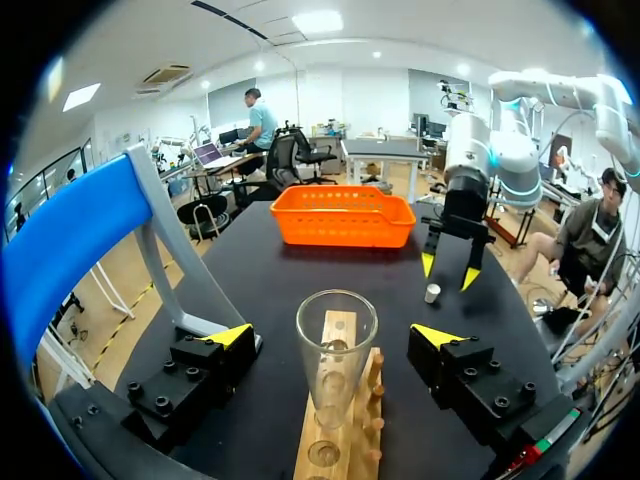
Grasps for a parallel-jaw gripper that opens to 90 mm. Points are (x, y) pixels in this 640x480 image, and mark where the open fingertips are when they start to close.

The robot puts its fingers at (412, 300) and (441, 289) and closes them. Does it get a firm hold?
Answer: Yes

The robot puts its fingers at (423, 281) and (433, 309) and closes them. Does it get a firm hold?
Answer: No

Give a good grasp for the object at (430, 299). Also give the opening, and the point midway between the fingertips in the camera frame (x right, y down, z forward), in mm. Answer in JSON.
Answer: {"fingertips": [[418, 300], [441, 294]], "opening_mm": 45, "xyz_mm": [161, 77, 309]}

